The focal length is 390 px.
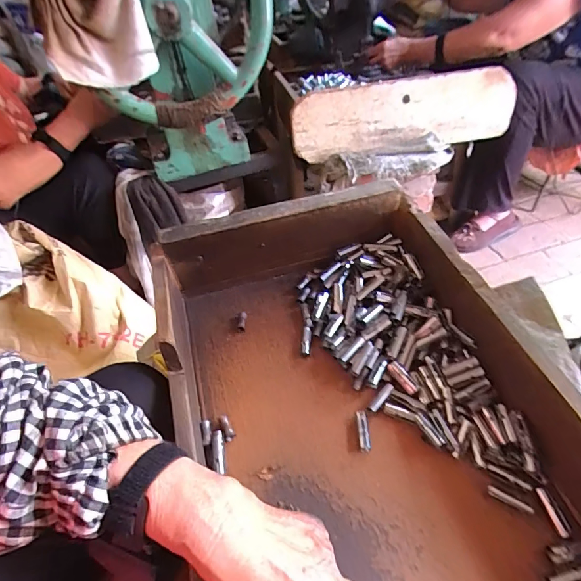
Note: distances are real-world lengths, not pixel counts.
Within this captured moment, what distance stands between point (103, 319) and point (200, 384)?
13.05 inches

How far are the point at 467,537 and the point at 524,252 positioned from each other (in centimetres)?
104.9

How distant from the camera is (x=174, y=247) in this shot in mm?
452

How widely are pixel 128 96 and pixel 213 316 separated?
462 mm

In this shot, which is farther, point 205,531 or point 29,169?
point 29,169

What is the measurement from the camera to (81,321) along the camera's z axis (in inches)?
26.68

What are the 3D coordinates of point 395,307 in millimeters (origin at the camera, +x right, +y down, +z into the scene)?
(119, 19, 440)

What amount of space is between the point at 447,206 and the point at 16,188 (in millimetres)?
1128

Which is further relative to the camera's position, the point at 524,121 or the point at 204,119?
the point at 524,121

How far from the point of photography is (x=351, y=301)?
0.47m

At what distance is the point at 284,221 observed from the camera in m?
0.47

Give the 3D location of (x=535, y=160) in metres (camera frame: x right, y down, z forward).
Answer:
(0.757, -0.400, 1.195)

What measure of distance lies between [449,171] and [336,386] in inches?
37.78

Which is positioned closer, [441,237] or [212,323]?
[441,237]

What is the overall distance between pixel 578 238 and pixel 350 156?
821 mm

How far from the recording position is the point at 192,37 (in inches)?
25.78

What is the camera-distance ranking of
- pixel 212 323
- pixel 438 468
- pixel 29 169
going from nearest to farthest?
1. pixel 438 468
2. pixel 212 323
3. pixel 29 169

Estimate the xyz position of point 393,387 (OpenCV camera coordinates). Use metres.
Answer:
(0.110, 0.103, 0.413)

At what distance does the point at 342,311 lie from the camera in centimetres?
47.4

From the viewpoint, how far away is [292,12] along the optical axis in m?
1.47

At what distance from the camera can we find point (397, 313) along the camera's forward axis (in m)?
0.43

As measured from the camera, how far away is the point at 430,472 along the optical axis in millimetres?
360

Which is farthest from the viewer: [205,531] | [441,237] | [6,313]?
[6,313]
